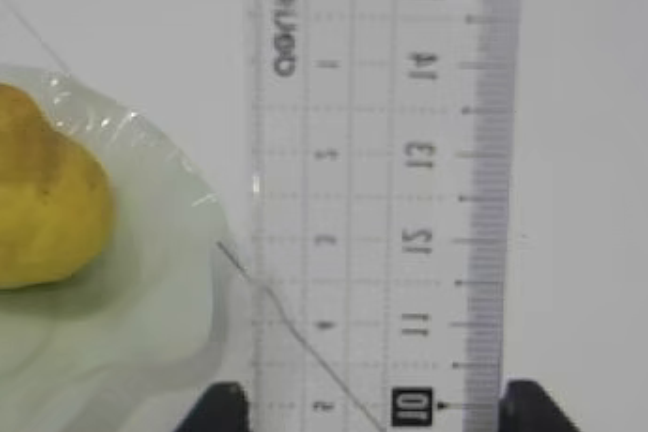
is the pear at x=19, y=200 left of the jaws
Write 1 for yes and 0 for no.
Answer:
1
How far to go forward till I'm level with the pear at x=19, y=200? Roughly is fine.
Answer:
Approximately 24 centimeters.
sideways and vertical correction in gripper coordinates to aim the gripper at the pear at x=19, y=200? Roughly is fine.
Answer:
Left 13 centimeters, then down 7 centimeters.
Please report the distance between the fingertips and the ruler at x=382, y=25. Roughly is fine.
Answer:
Approximately 5 centimeters.
